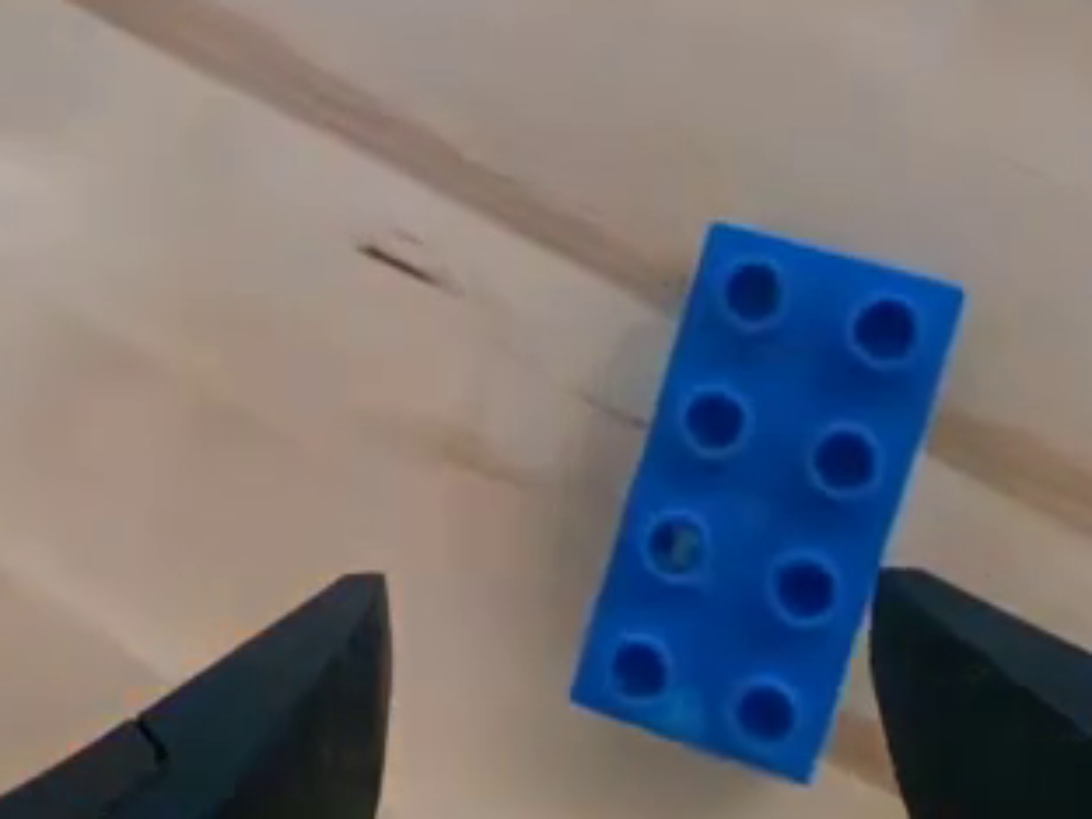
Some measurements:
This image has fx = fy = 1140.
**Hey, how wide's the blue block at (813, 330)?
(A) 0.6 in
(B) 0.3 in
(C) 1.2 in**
C

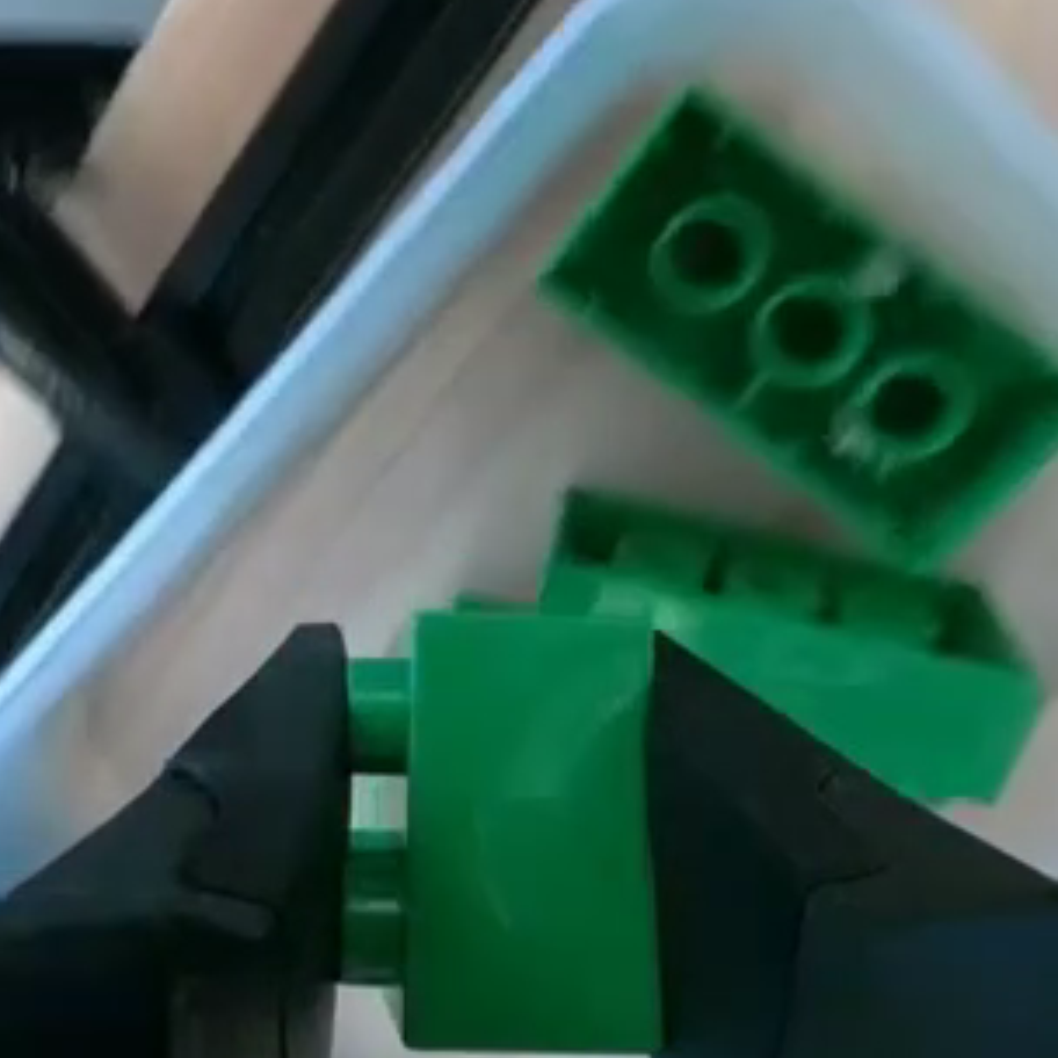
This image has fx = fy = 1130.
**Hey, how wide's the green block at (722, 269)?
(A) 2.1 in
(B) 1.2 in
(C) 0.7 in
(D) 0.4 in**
B

